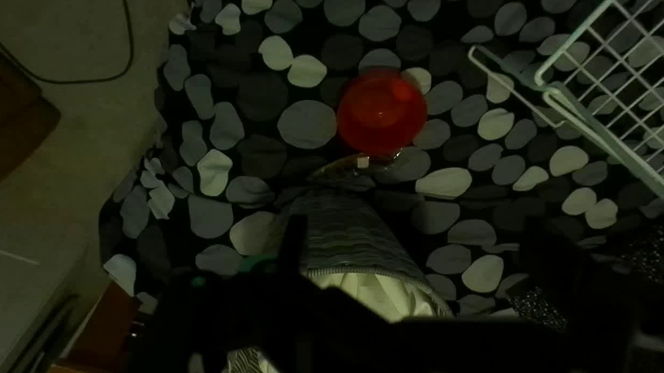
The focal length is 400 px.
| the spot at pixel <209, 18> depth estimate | 621 millimetres |
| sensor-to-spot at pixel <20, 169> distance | 1568 millimetres |
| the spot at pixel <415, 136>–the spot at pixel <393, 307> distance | 228 millimetres |
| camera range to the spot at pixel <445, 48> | 511 millimetres |
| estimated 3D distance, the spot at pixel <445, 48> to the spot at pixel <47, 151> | 1593 millimetres |
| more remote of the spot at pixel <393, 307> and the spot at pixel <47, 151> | the spot at pixel <47, 151> |
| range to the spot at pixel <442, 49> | 512 millimetres |
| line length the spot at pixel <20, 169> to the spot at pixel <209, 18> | 1407 millimetres |
